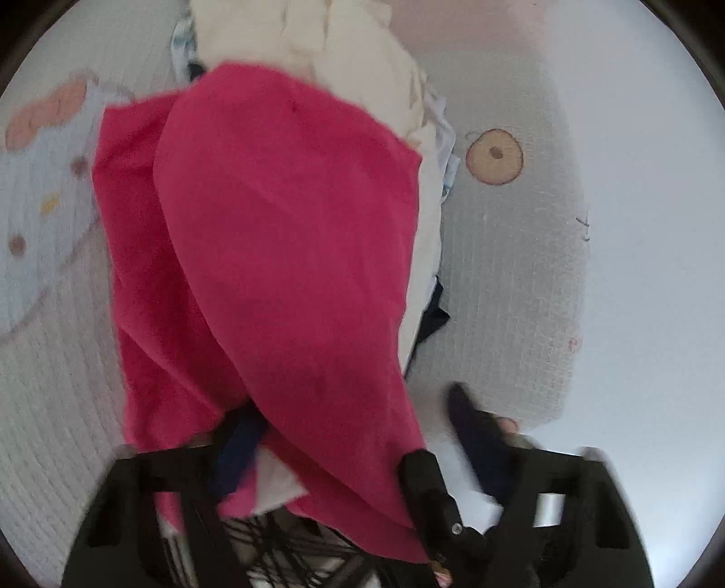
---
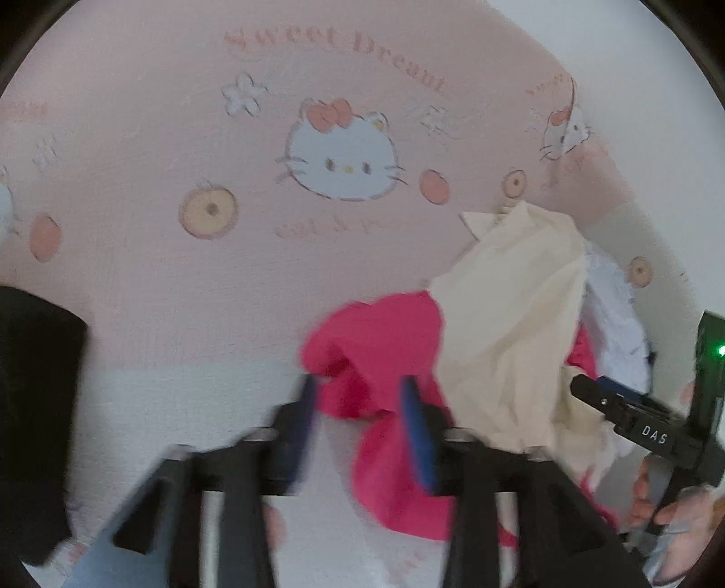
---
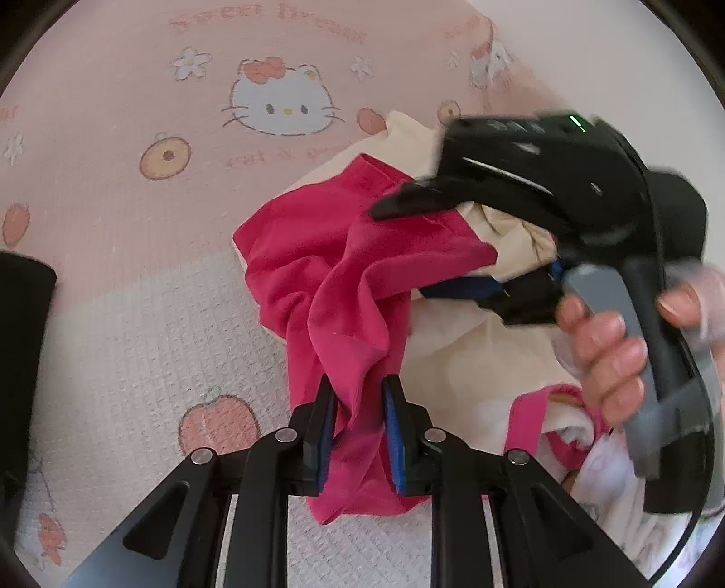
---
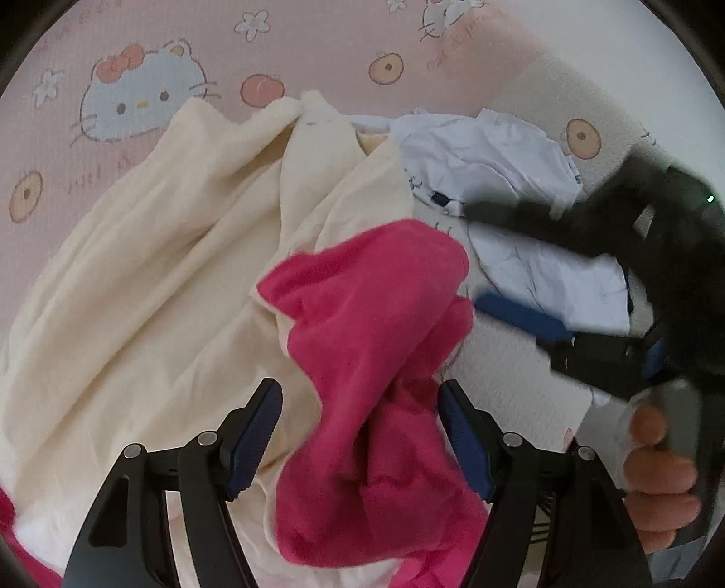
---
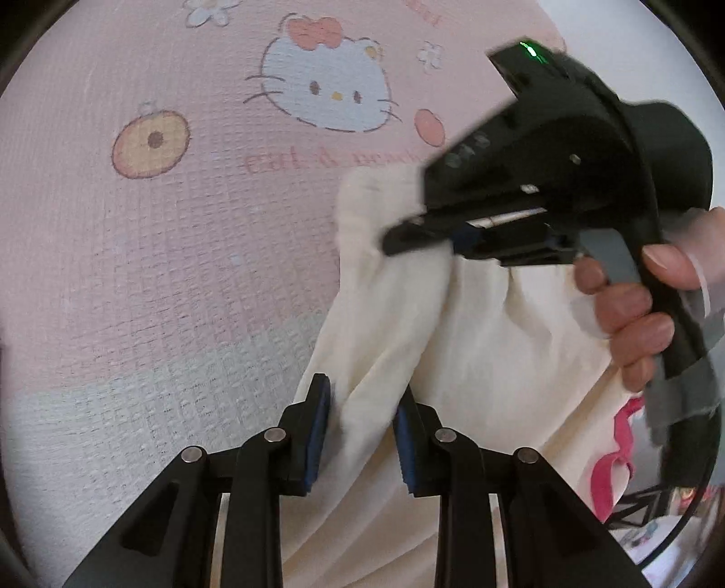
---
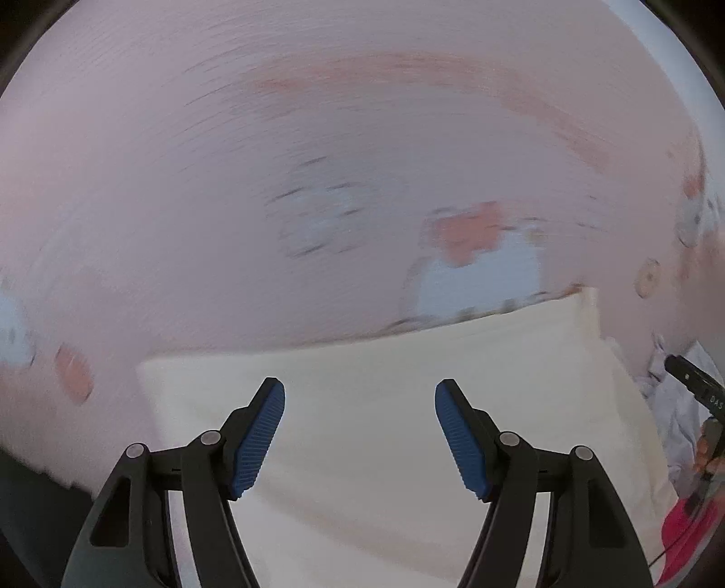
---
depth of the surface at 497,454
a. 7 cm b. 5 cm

a

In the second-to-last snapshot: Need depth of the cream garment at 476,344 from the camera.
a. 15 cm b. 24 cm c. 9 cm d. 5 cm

a

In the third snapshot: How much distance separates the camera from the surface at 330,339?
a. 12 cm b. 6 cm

a

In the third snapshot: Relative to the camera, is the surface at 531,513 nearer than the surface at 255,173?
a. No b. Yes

b

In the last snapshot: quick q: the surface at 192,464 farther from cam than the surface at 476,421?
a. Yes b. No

b

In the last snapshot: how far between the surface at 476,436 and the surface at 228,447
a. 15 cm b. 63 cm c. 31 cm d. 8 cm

d

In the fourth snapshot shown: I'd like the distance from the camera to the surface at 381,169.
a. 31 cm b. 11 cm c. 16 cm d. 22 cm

d

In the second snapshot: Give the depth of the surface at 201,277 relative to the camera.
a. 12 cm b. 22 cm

b

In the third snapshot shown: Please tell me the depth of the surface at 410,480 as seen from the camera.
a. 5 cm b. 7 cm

b

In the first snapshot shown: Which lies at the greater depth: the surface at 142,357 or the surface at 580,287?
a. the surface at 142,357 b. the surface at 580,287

b

